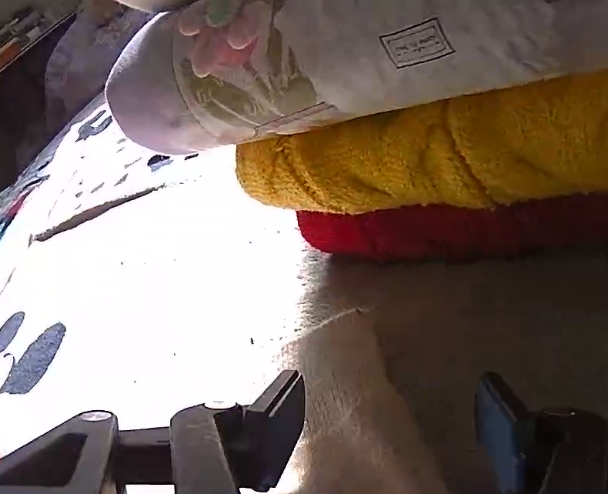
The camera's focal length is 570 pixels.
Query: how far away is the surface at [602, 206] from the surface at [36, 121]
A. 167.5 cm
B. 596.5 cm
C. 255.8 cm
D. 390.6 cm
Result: A
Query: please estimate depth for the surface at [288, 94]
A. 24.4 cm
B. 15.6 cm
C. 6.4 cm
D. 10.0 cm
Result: B
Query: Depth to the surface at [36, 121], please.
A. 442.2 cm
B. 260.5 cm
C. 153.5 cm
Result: C
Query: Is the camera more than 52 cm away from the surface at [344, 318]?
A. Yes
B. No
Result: B
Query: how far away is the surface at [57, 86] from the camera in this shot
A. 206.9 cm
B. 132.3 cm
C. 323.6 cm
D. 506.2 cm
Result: B
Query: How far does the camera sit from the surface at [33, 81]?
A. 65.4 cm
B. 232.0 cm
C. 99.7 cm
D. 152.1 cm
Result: D
